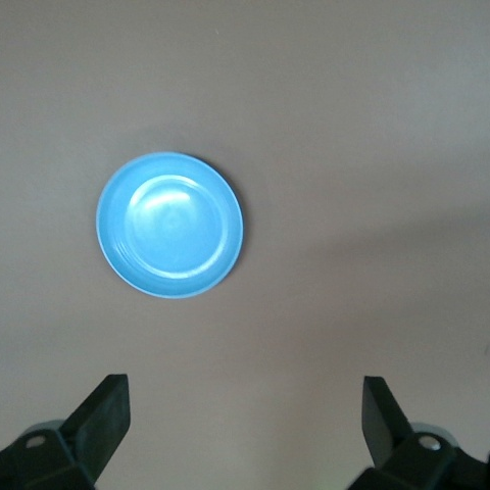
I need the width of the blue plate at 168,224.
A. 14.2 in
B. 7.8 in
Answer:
B. 7.8 in
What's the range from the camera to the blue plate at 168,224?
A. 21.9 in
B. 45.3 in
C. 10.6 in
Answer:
A. 21.9 in
